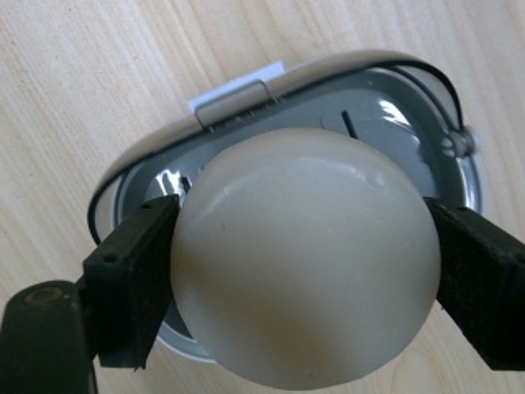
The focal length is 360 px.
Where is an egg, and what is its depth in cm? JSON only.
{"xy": [304, 260], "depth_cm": 7.7}
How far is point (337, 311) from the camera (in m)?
0.08
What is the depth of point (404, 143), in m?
0.14
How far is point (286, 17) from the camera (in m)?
0.15
